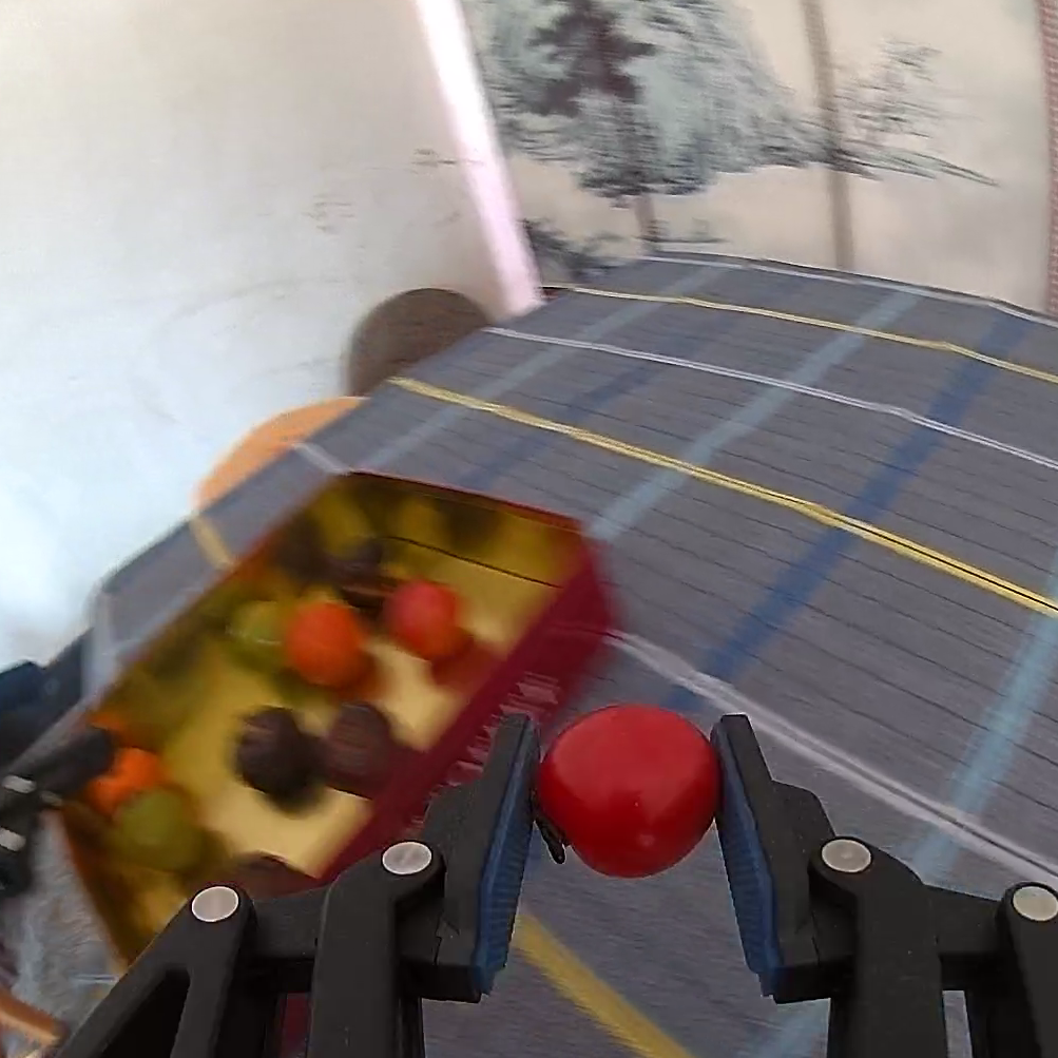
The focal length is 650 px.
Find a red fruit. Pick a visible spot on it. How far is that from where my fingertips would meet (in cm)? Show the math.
Where the fingertips would meet: pixel (624, 745), depth ≈ 12.9 cm
Red fruit: pixel (628, 782), depth ≈ 10.2 cm
Forward = object depth − fingertip depth = 10.2 − 12.9 = -2.7 cm
Right of the fingertips ≈ 0.0 cm
Down from the fingertips ≈ -0.1 cm
Straight-line distance = √(forward² + right² + down²) = √((-2.7)² + 0.0² + (-0.1)²) = 2.7 cm
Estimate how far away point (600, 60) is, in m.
1.092
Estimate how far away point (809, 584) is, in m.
0.268
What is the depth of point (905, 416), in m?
0.349
